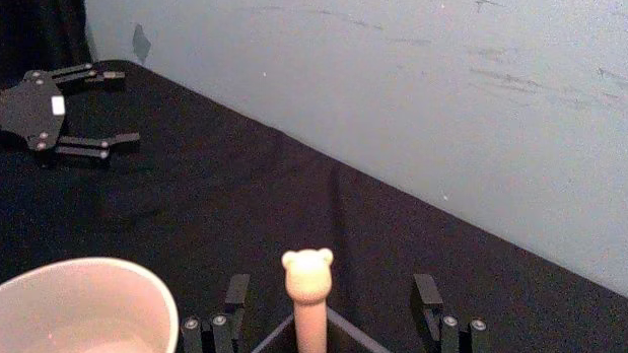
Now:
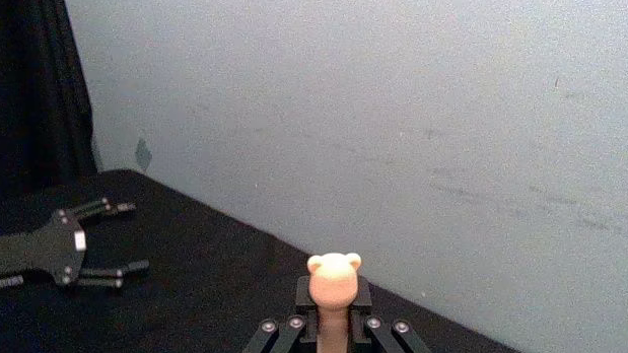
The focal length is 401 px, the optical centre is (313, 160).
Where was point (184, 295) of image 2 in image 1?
[179, 185]
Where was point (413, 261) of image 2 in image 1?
[437, 160]
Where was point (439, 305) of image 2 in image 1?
[461, 211]
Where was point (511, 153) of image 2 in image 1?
[585, 24]
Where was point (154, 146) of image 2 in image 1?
[152, 32]
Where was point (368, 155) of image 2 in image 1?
[397, 33]
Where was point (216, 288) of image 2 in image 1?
[215, 180]
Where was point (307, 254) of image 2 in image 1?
[317, 151]
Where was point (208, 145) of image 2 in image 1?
[209, 27]
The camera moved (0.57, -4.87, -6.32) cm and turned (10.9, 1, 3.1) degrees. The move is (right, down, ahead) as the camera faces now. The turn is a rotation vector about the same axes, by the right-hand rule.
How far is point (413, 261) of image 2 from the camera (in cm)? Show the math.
In image 1: (437, 160)
Lens distortion: small
With the camera's turn undone = (437, 160) rotated by (-10.9, -1, -3.1) degrees = (433, 230)
Disparity in y = 230 - 261 = -31 px
Pixels from centre = 230 - 160 = 70 px
Depth = (focal length × move down - pixels from centre × move ahead) / disparity = (401 × (-4.87) - 70 × (-6.32)) / (-31) = (-1952.87 - (-442.4)) / (-31) = -1510.47 / (-31) = 48.7 cm
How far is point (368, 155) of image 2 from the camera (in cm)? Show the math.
In image 1: (397, 33)
Lens distortion: small
With the camera's turn undone = (397, 33) rotated by (-10.9, -1, -3.1) degrees = (382, 109)
Disparity in y = 109 - 155 = -46 px
Pixels from centre = 109 - 160 = -51 px
Depth = (focal length × move down - pixels from centre × move ahead) / disparity = (401 × (-4.87) - (-51) × (-6.32)) / (-46) = (-1952.87 - 322.32) / (-46) = -2275.19 / (-46) = 49.5 cm
